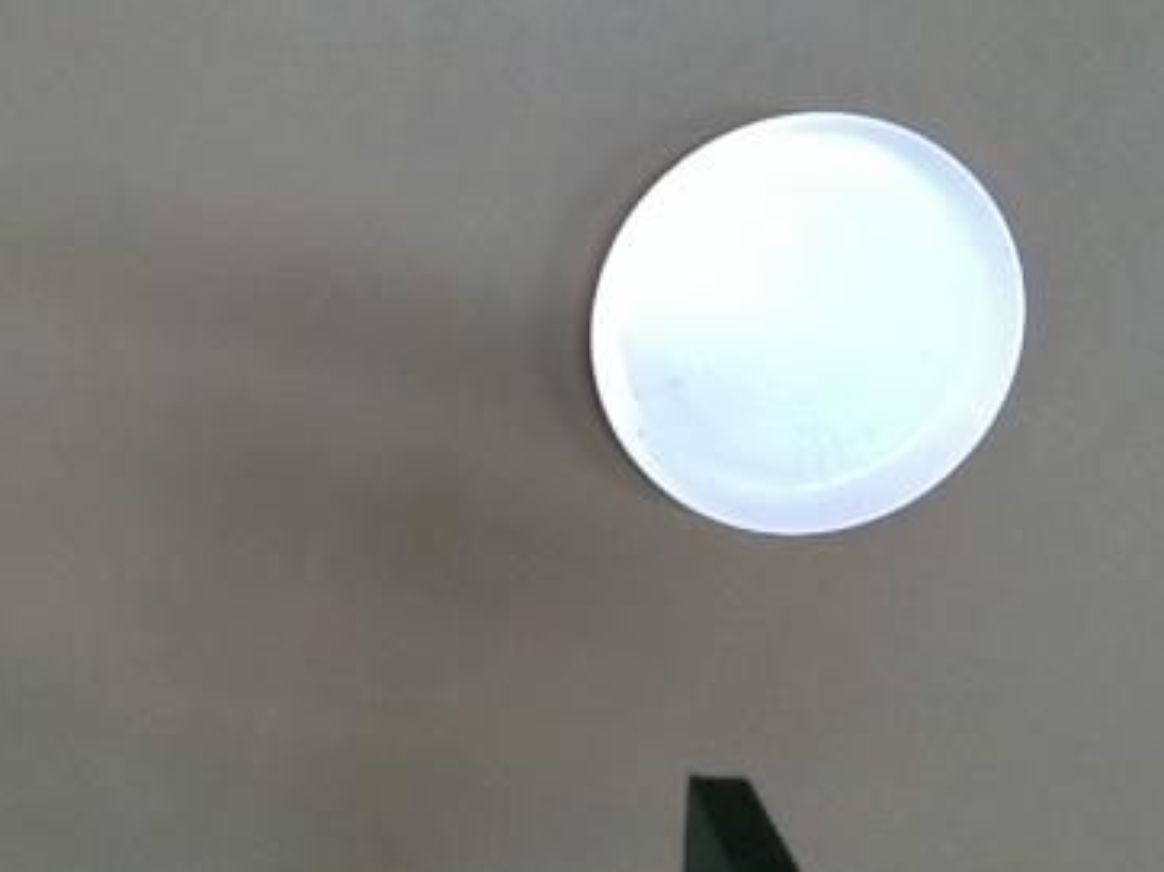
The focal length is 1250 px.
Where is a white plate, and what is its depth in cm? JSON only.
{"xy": [809, 302], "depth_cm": 54.5}
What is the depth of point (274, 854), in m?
0.617
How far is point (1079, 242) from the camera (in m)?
0.538
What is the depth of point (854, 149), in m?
0.523
